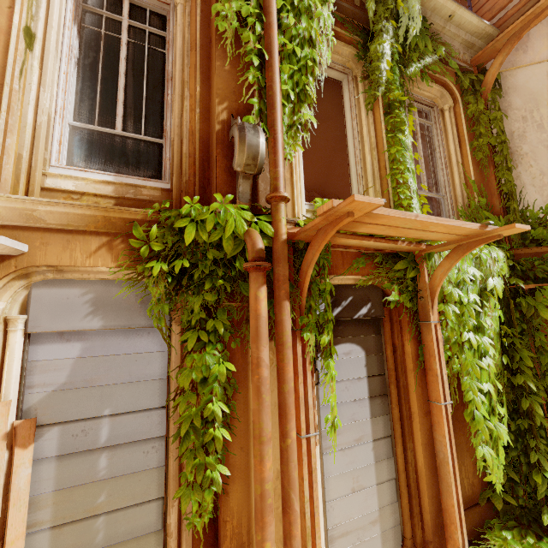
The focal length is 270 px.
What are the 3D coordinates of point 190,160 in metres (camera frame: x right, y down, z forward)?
(-0.97, -1.31, 3.17)

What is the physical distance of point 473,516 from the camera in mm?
4297

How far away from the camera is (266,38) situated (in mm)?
3139

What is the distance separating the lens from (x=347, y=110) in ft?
16.0

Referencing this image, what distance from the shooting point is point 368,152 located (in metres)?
4.50

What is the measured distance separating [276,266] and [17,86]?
3005 mm

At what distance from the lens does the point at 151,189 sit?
317cm

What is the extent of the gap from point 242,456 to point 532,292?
18.2 feet

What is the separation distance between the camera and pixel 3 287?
2.36m

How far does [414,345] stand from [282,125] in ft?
11.5

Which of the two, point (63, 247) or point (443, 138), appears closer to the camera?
point (63, 247)

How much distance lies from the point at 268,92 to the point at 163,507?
4.45 metres

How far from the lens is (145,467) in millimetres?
2666

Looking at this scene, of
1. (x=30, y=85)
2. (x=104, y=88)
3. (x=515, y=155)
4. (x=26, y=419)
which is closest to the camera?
(x=26, y=419)

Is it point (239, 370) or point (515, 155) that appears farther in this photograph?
point (515, 155)

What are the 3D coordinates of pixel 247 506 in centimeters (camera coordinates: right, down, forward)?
(-25, 215, 253)

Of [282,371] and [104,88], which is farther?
[104,88]

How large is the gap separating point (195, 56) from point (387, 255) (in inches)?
143

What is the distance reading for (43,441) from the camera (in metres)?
2.40

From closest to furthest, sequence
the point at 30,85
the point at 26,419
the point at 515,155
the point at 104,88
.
the point at 26,419, the point at 30,85, the point at 104,88, the point at 515,155

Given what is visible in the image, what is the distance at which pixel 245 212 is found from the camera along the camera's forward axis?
2.72 meters

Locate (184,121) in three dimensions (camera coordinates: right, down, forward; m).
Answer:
(-1.08, -1.84, 3.30)

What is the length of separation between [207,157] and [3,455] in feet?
10.8
